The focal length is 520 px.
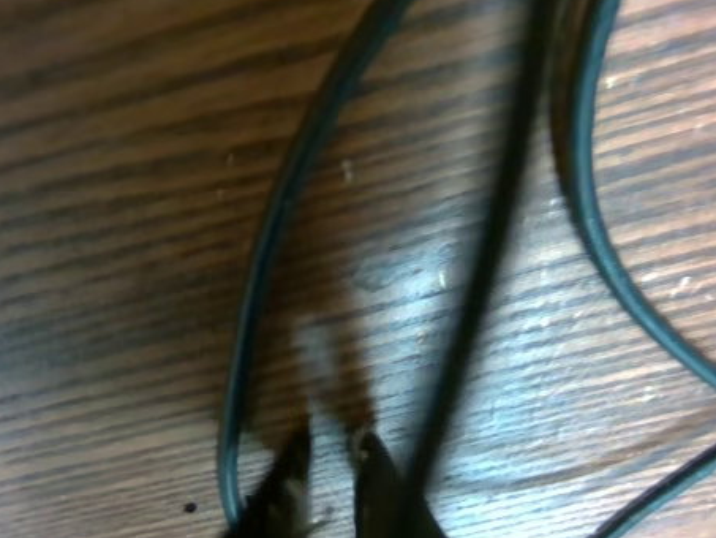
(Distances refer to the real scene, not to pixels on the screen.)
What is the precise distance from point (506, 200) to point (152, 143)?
0.155 feet

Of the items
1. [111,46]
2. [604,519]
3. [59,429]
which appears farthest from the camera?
[604,519]

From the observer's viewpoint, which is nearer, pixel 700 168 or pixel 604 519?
pixel 700 168

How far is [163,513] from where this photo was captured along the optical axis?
0.331 ft

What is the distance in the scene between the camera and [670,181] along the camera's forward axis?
7.3cm

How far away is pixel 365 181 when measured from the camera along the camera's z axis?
0.069m

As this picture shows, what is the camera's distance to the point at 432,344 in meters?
0.084

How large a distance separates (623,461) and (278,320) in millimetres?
77

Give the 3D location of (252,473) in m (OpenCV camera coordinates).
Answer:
(-0.020, 0.039, 0.097)

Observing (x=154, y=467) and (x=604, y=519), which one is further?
(x=604, y=519)

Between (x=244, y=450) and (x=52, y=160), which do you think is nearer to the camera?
(x=52, y=160)

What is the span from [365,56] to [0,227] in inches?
2.10

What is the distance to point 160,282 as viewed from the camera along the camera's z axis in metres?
0.074

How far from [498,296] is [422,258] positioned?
0.047 feet

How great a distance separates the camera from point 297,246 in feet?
0.239

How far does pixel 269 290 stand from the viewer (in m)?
0.076

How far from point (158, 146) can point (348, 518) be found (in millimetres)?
83

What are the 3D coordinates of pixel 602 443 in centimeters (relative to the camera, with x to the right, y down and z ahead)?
(4.7, 3.4, 10.0)

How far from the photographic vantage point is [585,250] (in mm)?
77

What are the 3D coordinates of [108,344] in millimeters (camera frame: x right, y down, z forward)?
(-39, 12, 78)

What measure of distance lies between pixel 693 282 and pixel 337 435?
0.064m

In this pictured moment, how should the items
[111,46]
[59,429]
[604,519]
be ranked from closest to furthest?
[111,46], [59,429], [604,519]

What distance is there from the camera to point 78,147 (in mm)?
63
